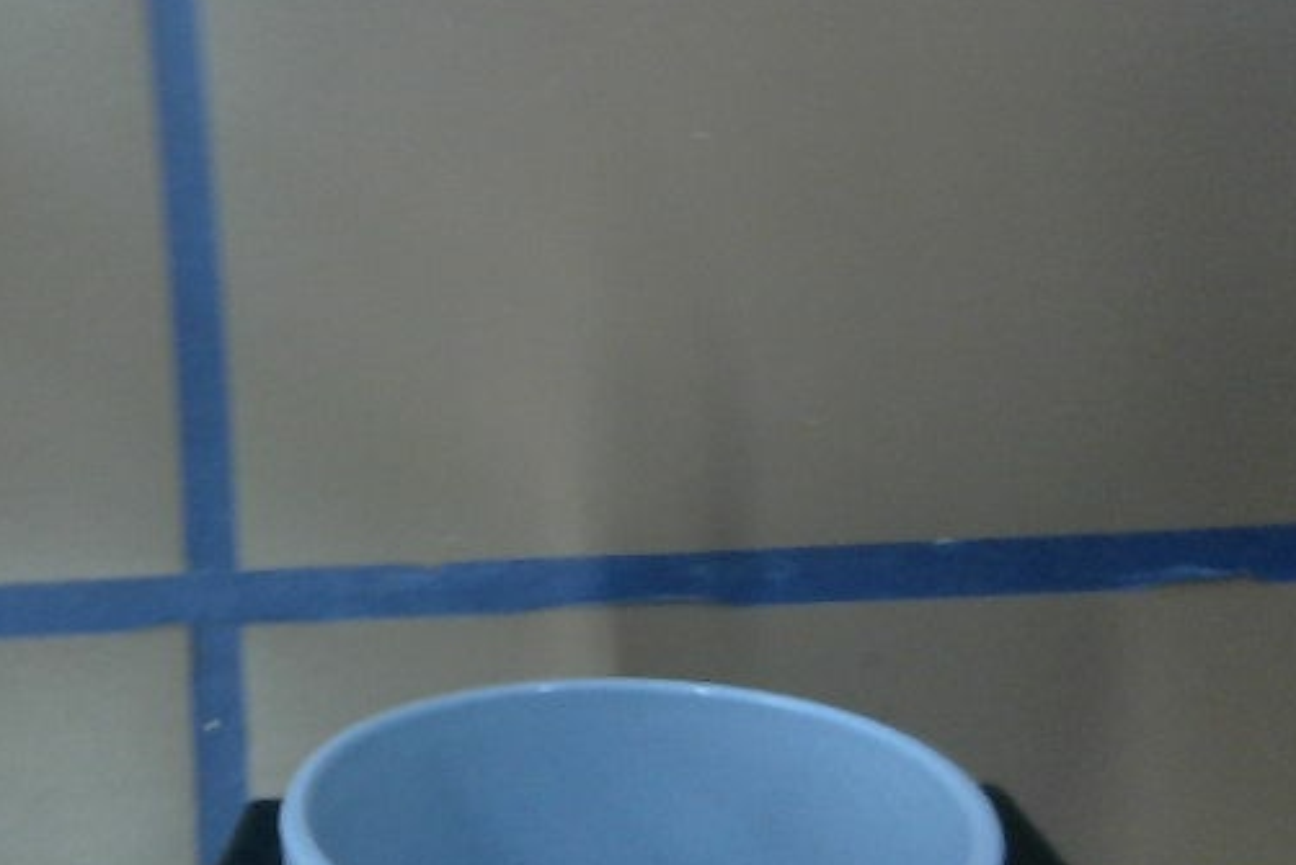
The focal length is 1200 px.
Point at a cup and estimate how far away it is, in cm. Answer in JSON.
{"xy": [579, 850], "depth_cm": 16.3}
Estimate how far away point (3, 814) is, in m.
0.22
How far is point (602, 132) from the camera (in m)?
0.22
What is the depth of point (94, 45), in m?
0.22
